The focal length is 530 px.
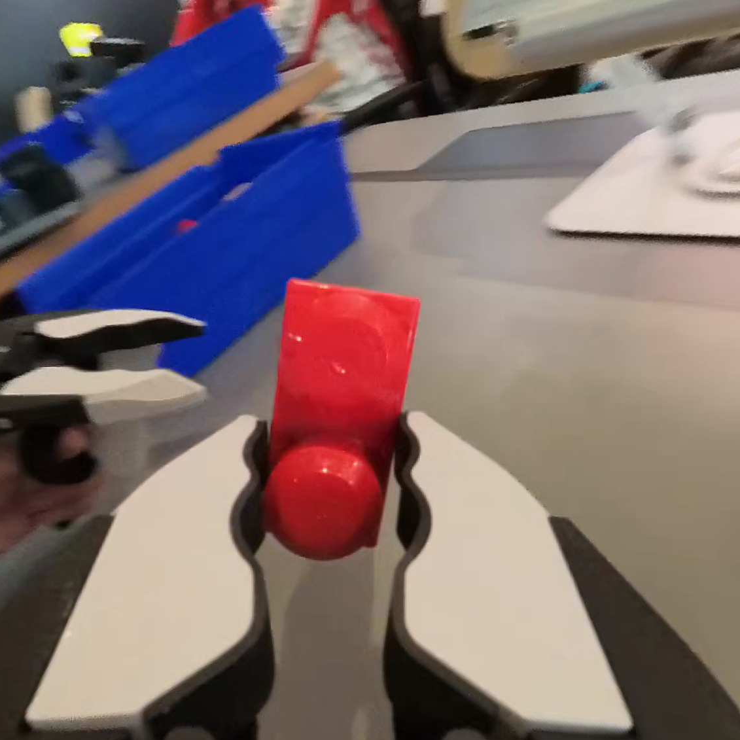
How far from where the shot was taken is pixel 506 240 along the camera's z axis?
0.450 meters

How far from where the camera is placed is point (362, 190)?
685 mm

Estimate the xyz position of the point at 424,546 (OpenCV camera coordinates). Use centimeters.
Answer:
(0.9, 3.0, 8.4)

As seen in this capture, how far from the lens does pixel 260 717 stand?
192 mm

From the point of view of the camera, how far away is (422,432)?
0.385 feet

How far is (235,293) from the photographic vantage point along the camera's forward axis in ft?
1.535

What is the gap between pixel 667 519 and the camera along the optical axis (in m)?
0.211

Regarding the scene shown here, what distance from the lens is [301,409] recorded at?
0.392ft

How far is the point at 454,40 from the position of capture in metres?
0.399

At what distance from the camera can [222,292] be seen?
457 millimetres
